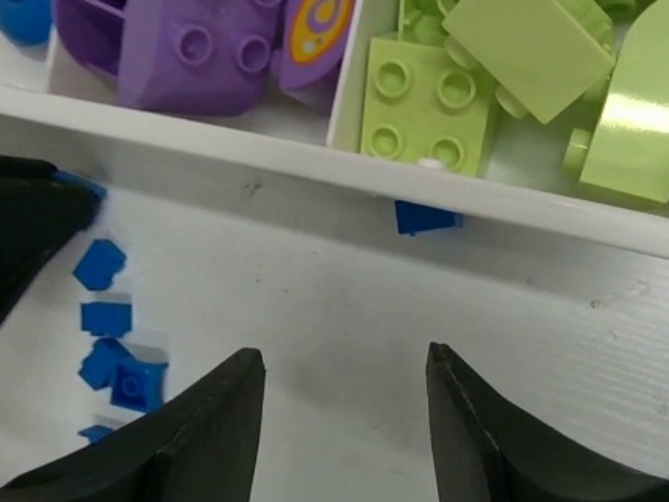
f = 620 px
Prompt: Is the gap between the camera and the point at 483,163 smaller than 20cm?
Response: yes

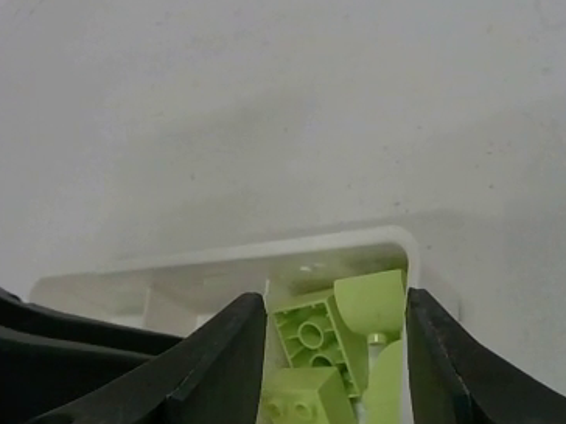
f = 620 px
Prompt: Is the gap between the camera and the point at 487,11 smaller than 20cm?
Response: no

